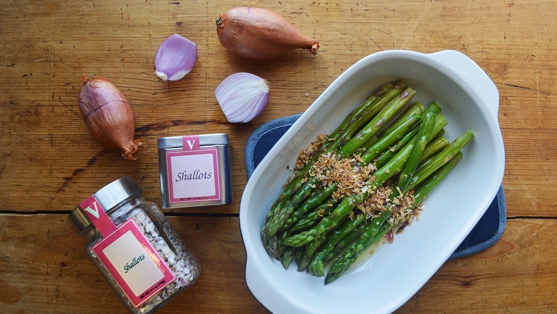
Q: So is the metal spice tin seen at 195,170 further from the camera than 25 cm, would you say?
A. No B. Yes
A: B
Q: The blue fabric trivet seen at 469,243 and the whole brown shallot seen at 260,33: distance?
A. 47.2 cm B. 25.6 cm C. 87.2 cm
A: B
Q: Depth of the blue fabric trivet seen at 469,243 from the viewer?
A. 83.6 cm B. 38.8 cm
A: B
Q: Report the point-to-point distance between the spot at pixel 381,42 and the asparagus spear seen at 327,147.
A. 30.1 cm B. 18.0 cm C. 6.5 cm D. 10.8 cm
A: D
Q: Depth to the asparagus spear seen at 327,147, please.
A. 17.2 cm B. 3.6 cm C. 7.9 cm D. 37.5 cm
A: D
